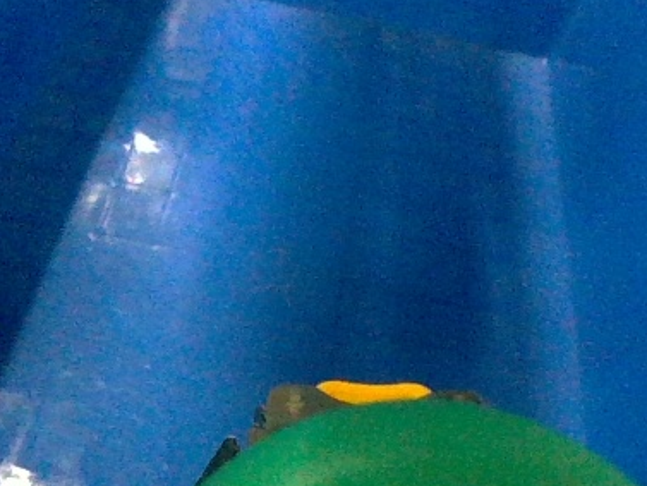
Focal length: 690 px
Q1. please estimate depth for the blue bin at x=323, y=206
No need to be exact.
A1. approx. 15 in

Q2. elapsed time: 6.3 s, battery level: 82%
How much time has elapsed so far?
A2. The elapsed time is 6.3 s.

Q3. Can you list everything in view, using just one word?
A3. One word can't cover a list: there are shiny blue surfaces, a rounded green object, an orange-yellow strip and a dark brownish shape.

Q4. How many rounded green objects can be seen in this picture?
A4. There is one rounded green object.

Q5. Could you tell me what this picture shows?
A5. It is a grainy close-up of smooth, shiny blue surfaces, with a rounded green object at the bottom and a dark shape with a bright orange-yellow strip just behind it.

